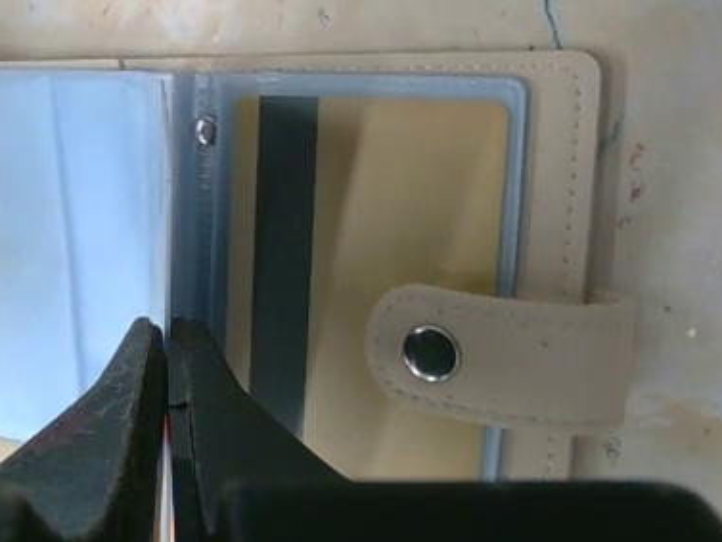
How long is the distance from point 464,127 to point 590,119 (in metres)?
0.021

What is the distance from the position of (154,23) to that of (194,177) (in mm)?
38

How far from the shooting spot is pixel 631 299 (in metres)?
0.154

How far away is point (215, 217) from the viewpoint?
17.8 centimetres

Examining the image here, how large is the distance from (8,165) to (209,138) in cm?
5.7

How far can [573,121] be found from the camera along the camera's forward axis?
151 mm

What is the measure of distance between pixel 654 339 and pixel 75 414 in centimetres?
10.3

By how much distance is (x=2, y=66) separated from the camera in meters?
0.193

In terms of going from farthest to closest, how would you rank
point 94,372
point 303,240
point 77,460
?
point 94,372, point 303,240, point 77,460

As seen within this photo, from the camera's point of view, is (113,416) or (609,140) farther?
(609,140)

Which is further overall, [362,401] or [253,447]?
[362,401]

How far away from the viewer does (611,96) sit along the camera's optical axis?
0.151m

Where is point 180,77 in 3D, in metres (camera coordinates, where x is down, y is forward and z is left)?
(-0.042, 0.174, 0.039)

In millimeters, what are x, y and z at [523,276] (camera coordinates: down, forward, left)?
(1, 158, -28)

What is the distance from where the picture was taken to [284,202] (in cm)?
17.2

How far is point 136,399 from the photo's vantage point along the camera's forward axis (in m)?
0.100

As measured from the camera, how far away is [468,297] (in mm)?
159

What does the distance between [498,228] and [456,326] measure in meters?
0.020

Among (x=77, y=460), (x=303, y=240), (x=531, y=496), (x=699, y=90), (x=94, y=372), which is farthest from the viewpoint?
(x=94, y=372)

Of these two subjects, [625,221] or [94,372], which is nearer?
[625,221]

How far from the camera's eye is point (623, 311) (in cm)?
15.3

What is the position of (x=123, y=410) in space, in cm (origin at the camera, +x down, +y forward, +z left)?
(1.7, 9.6, 2.8)
